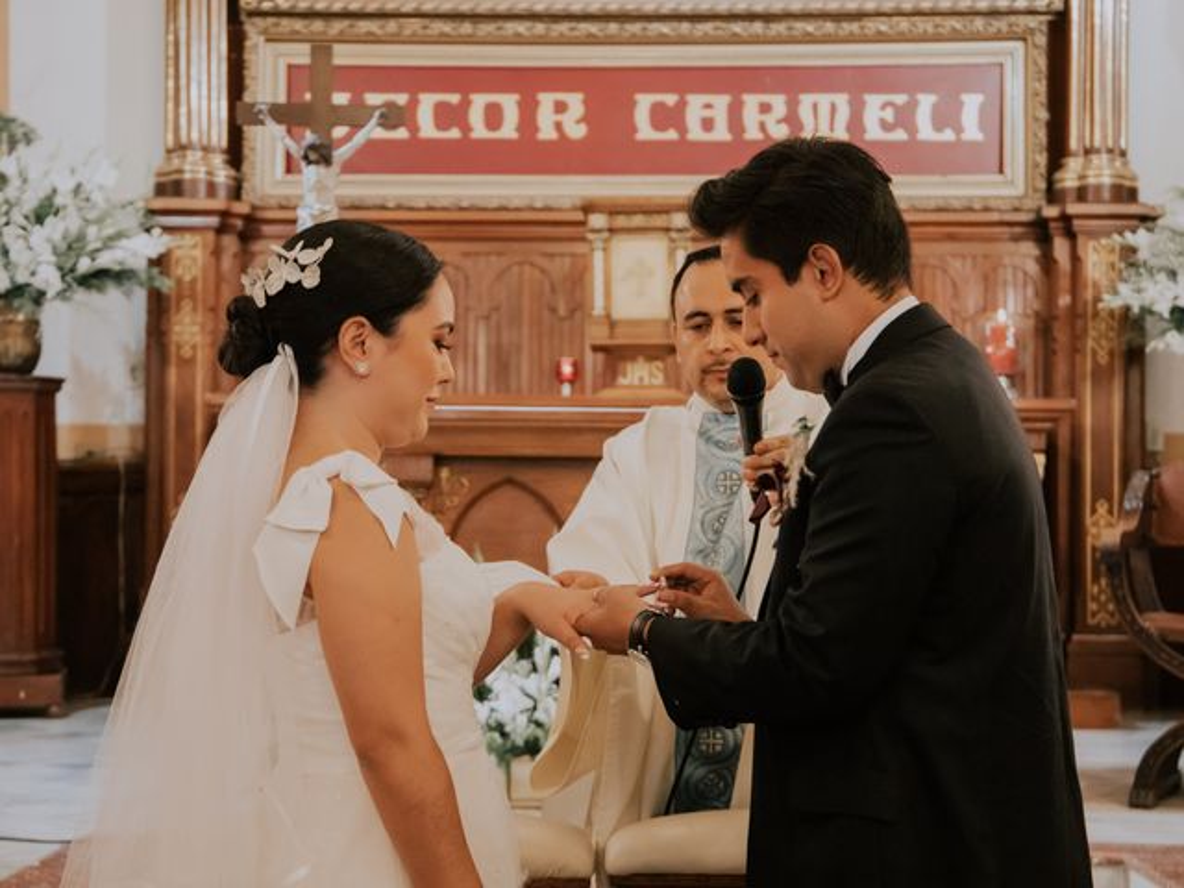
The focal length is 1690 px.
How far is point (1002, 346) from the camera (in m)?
7.574
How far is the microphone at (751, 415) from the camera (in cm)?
304.3
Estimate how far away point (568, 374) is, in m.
7.742
